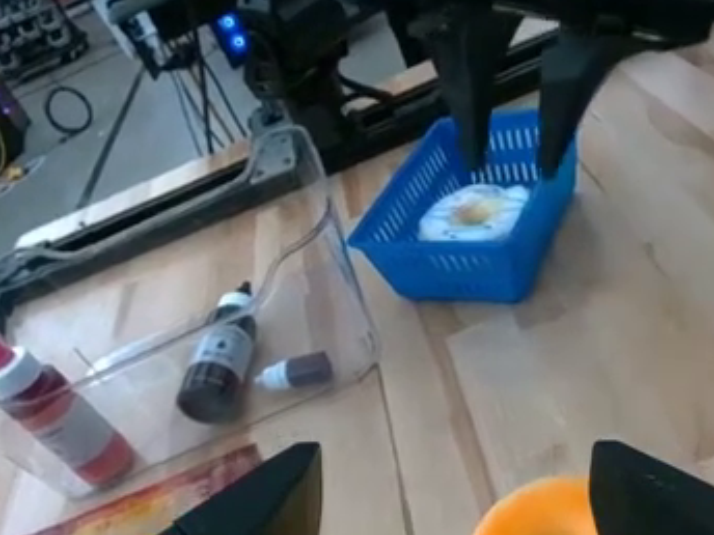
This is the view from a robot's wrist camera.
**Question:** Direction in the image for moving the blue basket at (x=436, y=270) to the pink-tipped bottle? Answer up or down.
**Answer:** down

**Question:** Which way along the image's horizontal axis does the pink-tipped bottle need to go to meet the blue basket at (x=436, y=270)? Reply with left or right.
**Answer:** right

